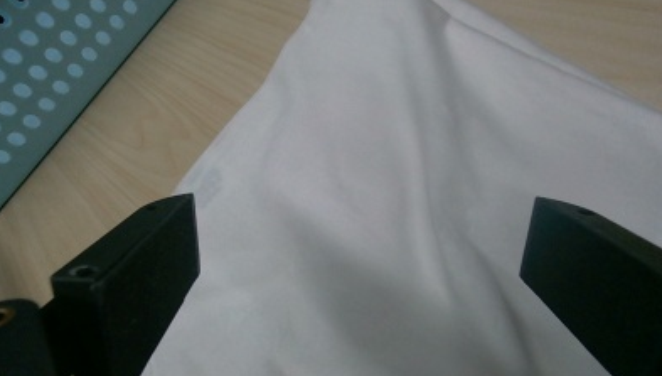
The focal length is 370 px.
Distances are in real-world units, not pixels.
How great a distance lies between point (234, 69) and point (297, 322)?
0.162m

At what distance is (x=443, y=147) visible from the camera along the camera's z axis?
130 mm

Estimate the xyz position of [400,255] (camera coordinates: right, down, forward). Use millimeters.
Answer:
(23, 22, 122)

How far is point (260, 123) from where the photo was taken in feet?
0.538

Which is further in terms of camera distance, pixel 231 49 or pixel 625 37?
pixel 231 49

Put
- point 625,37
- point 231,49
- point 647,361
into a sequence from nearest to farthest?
point 647,361 < point 625,37 < point 231,49

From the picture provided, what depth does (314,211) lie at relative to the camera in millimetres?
136

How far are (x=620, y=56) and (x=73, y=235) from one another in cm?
29.0

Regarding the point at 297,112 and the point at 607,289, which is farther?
the point at 297,112

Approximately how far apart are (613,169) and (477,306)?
60 mm

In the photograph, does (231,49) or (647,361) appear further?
(231,49)

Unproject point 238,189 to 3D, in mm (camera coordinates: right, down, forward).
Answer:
(-40, 1, 156)

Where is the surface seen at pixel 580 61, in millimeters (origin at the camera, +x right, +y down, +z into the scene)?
(101, -51, 148)

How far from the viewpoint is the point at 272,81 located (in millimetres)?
170

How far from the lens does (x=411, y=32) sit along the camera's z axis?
0.470ft

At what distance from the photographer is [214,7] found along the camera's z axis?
10.29 inches

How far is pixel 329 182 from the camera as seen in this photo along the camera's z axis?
0.453 feet

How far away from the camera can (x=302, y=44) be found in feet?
0.548

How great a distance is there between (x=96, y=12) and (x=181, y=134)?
0.117 meters

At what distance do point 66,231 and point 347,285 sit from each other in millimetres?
194

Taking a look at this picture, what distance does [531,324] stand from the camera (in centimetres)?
10.8

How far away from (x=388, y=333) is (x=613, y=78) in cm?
12.8

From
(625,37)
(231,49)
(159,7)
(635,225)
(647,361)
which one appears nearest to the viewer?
(647,361)
